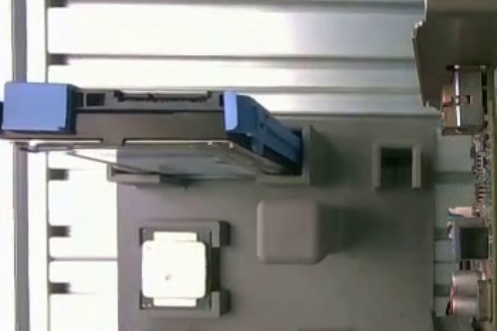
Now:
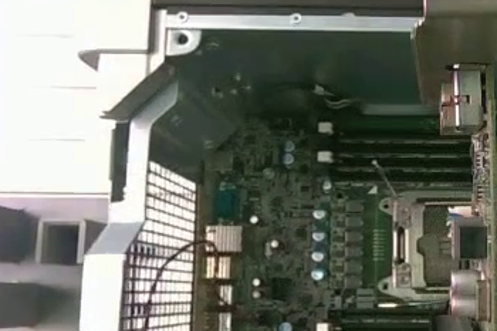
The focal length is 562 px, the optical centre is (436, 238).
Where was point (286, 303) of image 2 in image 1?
out of view
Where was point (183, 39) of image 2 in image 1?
out of view
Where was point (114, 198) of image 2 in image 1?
out of view
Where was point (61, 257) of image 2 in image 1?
[388, 182]
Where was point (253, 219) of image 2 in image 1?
out of view
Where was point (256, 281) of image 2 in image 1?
out of view
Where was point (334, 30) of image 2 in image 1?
out of view
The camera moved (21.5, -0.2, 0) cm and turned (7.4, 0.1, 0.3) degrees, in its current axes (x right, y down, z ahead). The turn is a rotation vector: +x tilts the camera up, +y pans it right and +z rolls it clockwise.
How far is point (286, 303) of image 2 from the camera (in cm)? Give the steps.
Match in image 1: out of view, so can't triangulate
Depth by eye ≈ 37.9 cm
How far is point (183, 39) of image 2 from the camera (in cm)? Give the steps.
Match in image 1: out of view, so can't triangulate
Depth by eye ≈ 24.6 cm
